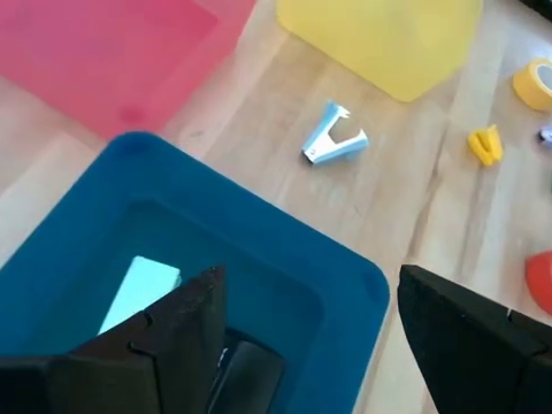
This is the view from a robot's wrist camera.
[request] How far away from the viewer does point (x=162, y=314) sit?
[1] 73 millimeters [2] 149 millimeters [3] 303 millimeters [4] 36 millimeters
[reply] [1] 73 millimeters
[request] How far away from the viewer does the stapler @ (x=140, y=288) sit?
[1] 207 millimeters [2] 380 millimeters
[reply] [1] 207 millimeters
[request] How far away from the viewer does point (x=537, y=327) sit?
[1] 145 millimeters [2] 67 millimeters [3] 46 millimeters [4] 99 millimeters
[reply] [2] 67 millimeters
[request] How far away from the viewer does point (x=488, y=322) sit?
[1] 69 millimeters [2] 48 millimeters [3] 142 millimeters [4] 99 millimeters
[reply] [1] 69 millimeters
